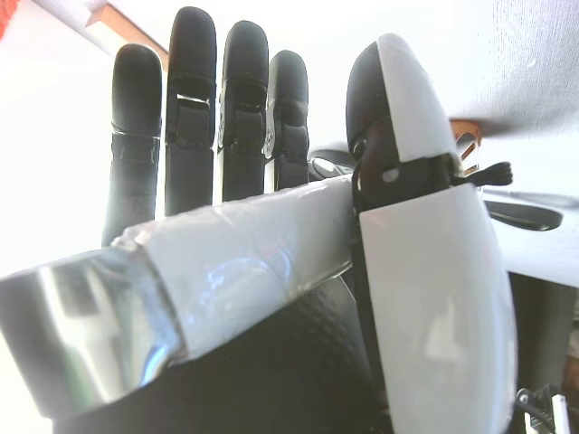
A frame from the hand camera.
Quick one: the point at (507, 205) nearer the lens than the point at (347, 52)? No
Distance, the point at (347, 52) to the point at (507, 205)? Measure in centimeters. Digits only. 20.6
